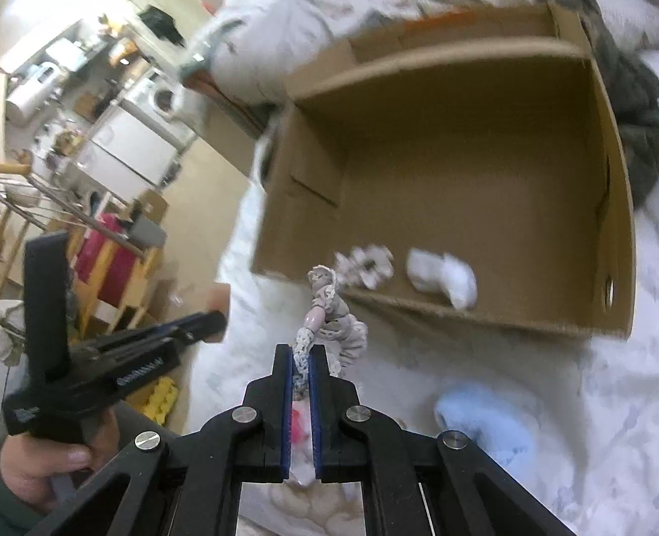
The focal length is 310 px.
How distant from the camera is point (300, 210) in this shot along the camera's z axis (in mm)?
305

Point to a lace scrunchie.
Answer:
[328,309]

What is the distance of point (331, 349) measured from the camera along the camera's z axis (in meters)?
0.148

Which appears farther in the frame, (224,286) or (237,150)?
(237,150)

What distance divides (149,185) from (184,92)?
6.237 feet

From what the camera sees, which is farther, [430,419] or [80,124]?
[80,124]

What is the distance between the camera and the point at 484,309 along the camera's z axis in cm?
23.2

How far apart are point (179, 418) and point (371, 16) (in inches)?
52.81

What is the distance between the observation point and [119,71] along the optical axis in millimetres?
2089

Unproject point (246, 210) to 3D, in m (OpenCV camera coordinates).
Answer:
(-0.137, -0.095, 0.493)

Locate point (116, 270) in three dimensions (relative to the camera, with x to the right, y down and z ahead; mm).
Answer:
(-1157, 8, 1398)

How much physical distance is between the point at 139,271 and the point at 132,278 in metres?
0.062

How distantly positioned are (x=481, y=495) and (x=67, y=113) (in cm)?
340.0

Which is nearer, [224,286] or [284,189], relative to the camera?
[224,286]

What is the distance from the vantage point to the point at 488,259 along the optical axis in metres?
0.241

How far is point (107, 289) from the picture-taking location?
4.443 ft

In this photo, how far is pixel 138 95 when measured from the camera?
212.6 centimetres

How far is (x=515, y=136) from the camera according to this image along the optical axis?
24.0 centimetres
